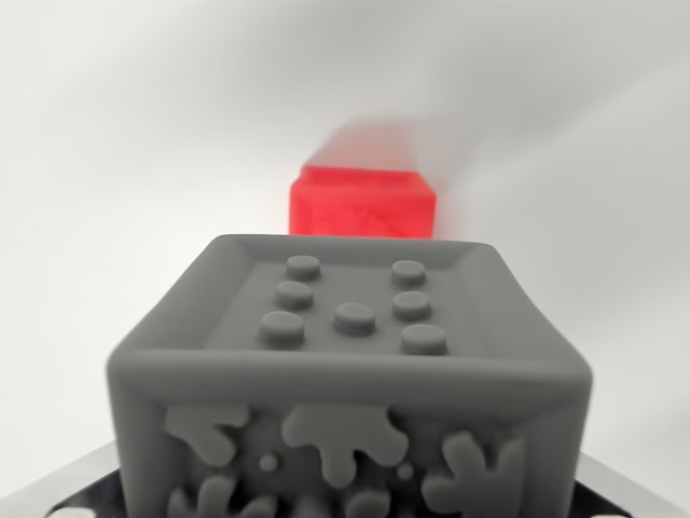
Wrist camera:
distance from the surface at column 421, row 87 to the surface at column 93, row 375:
8.5 inches
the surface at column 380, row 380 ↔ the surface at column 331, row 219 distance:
5.5 inches
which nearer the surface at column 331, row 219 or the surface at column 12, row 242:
The surface at column 331, row 219
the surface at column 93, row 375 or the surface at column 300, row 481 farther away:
The surface at column 93, row 375
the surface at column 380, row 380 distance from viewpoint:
2.7 inches
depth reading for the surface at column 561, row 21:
9.0 inches
